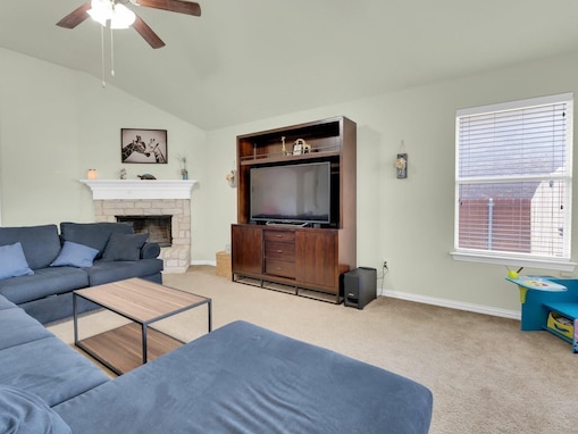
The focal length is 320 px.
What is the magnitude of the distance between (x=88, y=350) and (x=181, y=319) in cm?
83

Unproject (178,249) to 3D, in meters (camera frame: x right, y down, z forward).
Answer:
(-1.90, 0.55, 5.48)

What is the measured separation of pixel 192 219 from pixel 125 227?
1675 mm

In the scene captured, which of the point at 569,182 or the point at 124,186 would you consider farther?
the point at 124,186

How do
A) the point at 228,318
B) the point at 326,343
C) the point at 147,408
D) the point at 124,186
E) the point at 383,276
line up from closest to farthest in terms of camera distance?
the point at 147,408
the point at 326,343
the point at 228,318
the point at 383,276
the point at 124,186

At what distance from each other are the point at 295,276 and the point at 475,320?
1965 mm

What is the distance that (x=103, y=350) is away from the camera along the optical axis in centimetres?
248

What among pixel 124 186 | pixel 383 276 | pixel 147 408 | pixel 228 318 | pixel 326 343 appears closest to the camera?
pixel 147 408

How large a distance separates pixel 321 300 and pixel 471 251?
5.66 feet

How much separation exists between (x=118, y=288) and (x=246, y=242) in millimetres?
1968

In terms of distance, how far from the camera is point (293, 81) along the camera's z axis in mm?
3935

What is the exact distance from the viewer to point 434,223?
3.57 m

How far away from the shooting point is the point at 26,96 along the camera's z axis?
484 centimetres

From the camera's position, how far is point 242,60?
151 inches

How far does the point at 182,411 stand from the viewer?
1151 mm

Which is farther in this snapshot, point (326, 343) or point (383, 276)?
point (383, 276)

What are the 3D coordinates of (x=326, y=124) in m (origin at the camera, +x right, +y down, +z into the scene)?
(0.47, -1.16, 3.93)

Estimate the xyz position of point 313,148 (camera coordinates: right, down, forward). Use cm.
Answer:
(34, -94, 430)

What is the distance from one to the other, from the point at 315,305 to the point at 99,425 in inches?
108

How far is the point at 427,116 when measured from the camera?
3544 mm

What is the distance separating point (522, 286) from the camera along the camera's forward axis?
279 centimetres

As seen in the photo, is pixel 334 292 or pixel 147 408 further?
pixel 334 292

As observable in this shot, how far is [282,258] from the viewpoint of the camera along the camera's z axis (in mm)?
4159
